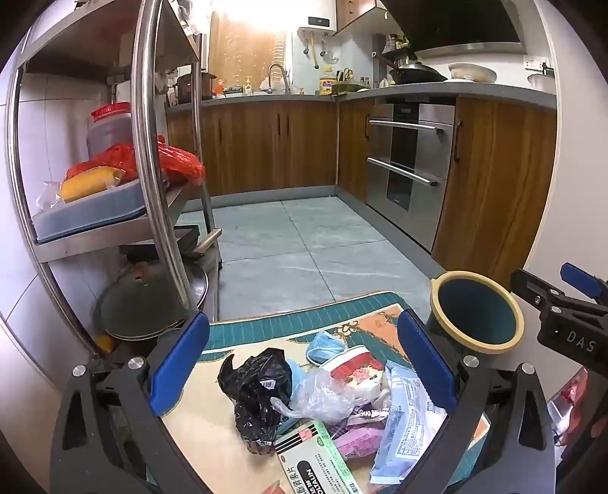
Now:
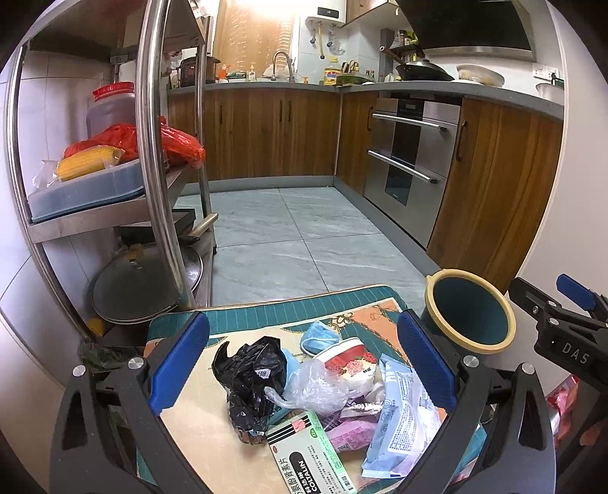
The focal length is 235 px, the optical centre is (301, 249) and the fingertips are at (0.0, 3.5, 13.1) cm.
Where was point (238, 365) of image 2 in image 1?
[243, 377]
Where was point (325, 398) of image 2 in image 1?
[331, 407]
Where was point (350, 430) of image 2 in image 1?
[357, 438]
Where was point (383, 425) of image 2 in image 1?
[390, 431]
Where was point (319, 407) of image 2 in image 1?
[325, 415]
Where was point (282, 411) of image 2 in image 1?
[290, 421]
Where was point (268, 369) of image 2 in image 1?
[273, 379]
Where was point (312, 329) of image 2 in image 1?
[317, 339]
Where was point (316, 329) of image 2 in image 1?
[321, 339]
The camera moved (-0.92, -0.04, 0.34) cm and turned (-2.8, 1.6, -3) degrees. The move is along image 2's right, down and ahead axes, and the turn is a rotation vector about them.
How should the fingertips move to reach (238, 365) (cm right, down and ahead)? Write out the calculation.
Same point in image 1: (243, 377)
Lens distortion: too large to triangulate
Depth ≈ 23.4 cm
Right of the camera ≈ -7.1 cm
Down from the camera ≈ 13.1 cm
Offset = (right, down, depth) - fingertips = (-7.1, 13.1, 23.4) - (0.0, 3.5, 13.1) = (-7.1, 9.6, 10.3) cm
Would the fingertips close on that exact spot? no
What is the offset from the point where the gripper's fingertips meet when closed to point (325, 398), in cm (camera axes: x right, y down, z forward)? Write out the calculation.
Same point in image 1: (331, 407)
Lens distortion: too large to triangulate
Depth ≈ 23.8 cm
Right of the camera ≈ 3.0 cm
Down from the camera ≈ 17.8 cm
Offset = (right, down, depth) - fingertips = (3.0, 17.8, 23.8) - (0.0, 3.5, 13.1) = (3.0, 14.3, 10.7) cm
Would the fingertips close on that exact spot? no
